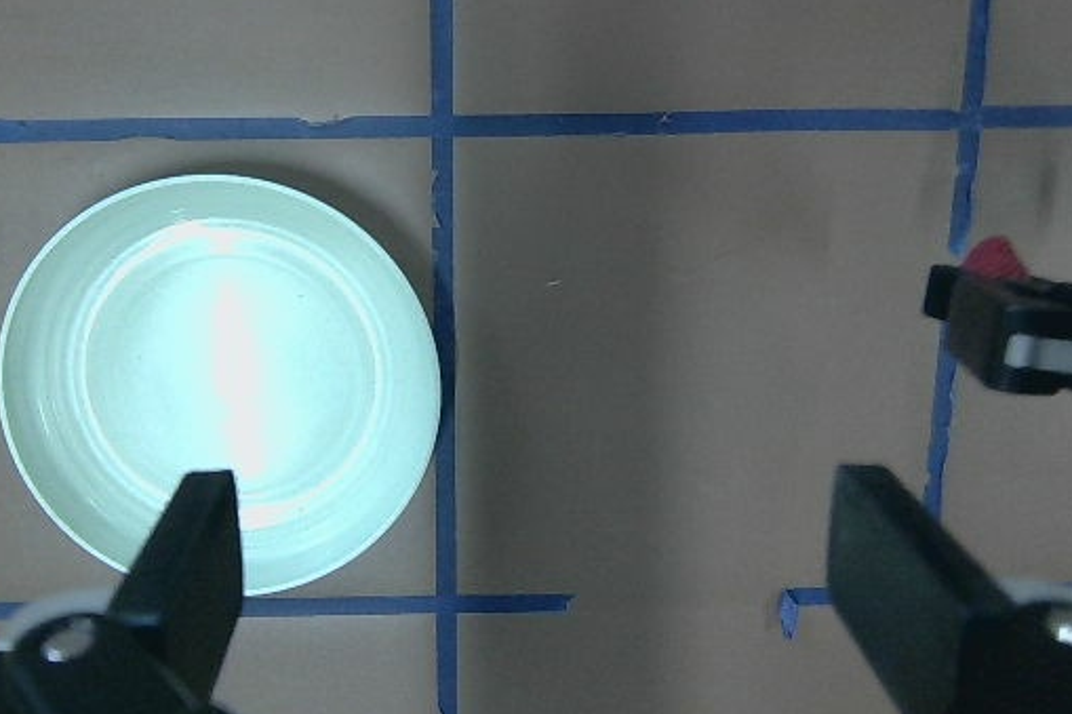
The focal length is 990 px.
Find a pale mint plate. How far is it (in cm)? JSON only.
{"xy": [207, 323], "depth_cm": 45.3}
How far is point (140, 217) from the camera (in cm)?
43.5
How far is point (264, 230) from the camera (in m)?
0.441
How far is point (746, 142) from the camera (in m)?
0.446
